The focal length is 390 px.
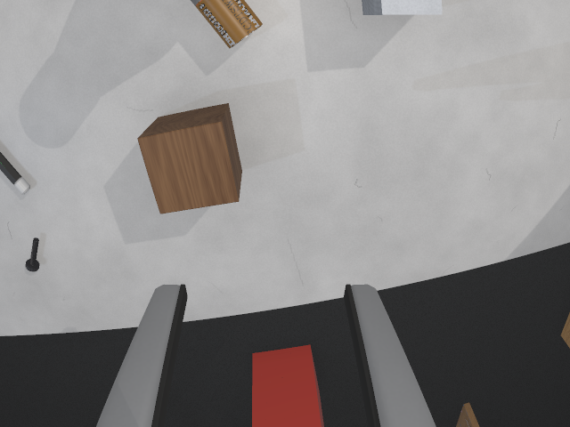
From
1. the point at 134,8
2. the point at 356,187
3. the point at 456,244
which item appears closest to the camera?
the point at 134,8

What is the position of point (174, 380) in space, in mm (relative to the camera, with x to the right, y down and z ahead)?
(-505, 770, 1619)

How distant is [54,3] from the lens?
14.6 cm

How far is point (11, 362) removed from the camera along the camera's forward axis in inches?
61.74

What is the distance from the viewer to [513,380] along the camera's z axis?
1846 millimetres

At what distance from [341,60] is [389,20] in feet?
0.103

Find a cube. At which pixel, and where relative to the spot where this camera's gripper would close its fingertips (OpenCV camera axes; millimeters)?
(192,159), offset (-33, -42, 57)

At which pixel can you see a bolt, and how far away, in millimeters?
(33, 260), 208 millimeters

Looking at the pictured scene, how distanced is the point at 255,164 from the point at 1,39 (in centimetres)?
15.5

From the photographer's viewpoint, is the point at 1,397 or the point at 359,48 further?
the point at 1,397

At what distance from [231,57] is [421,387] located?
1996 millimetres

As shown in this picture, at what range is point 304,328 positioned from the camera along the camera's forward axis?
148.7 cm

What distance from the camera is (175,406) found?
1728 mm

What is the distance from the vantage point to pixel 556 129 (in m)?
0.193

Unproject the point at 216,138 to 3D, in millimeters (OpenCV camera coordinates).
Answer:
(-27, -30, 151)

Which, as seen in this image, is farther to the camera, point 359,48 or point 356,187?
point 356,187

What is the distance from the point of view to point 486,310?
152.7 cm

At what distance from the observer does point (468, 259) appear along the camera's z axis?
0.233m

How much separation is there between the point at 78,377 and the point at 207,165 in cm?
194.7
